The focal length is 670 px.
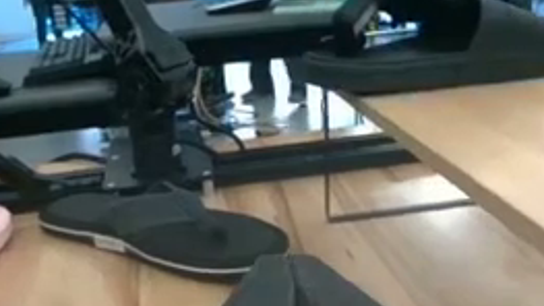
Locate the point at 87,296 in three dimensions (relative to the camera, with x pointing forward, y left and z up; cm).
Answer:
(55.2, 15.4, -12.0)

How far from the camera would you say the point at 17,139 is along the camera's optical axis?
1025mm

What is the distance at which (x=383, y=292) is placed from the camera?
0.527 meters

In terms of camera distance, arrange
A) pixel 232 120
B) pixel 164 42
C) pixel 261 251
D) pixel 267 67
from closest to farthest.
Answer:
pixel 261 251
pixel 164 42
pixel 232 120
pixel 267 67

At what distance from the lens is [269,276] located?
0.314 ft

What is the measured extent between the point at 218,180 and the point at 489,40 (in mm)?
354

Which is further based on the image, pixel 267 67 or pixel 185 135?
pixel 267 67

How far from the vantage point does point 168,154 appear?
29.81 inches

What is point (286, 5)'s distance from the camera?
1124mm

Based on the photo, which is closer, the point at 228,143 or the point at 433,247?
the point at 433,247

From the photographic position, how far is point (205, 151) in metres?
0.807

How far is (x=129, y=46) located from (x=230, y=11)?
47.2 centimetres

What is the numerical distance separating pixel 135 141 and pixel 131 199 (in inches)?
5.60

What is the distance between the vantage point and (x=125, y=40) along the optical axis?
730mm

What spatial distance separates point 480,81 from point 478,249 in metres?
0.150

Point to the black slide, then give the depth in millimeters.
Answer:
[466, 19], 558 millimeters

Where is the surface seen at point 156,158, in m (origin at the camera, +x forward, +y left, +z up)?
(0.753, 0.131, -0.006)

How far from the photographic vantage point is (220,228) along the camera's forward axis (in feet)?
1.930
